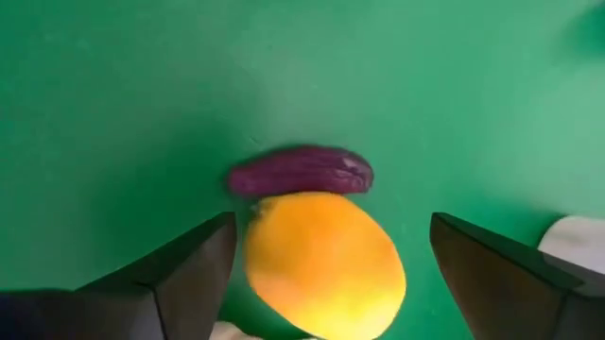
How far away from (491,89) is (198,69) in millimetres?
147

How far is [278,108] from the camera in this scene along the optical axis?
0.420ft

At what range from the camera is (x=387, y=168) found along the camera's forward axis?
0.485 feet

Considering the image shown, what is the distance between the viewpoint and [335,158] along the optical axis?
11.6cm

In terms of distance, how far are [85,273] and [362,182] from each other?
0.363 ft

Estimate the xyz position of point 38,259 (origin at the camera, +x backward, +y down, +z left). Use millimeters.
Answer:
(-108, 31, 95)

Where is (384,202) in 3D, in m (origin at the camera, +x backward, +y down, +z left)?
(-0.150, 0.015, -0.039)

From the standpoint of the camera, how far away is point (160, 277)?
0.06 metres

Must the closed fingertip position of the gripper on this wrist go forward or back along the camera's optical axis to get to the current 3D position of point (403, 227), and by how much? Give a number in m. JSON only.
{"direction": "forward", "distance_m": 0.046}

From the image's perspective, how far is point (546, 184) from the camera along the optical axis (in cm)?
18.4

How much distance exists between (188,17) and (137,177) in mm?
63

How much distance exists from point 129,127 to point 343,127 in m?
0.09

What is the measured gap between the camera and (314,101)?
0.13 meters

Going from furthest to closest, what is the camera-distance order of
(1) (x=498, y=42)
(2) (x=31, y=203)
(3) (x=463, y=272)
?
(1) (x=498, y=42) > (2) (x=31, y=203) > (3) (x=463, y=272)

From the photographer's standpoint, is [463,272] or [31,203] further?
[31,203]

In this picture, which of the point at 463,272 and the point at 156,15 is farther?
the point at 156,15

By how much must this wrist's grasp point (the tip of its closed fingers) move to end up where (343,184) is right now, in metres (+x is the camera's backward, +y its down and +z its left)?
(-0.010, -0.013, -0.005)

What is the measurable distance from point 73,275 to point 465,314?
13.3cm

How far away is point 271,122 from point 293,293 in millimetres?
68

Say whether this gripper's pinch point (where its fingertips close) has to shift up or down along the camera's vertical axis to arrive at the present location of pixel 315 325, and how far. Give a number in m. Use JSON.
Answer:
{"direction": "down", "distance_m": 0.030}

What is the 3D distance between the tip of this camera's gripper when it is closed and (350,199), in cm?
3.7

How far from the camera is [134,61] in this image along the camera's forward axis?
110 mm

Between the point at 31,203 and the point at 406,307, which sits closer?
the point at 31,203

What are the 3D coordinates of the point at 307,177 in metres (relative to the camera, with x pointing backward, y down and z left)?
(-0.117, 0.002, -0.001)

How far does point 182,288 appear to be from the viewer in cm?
6.6

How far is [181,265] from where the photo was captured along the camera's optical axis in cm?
6.5

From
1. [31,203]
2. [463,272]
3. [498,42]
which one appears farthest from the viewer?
[498,42]
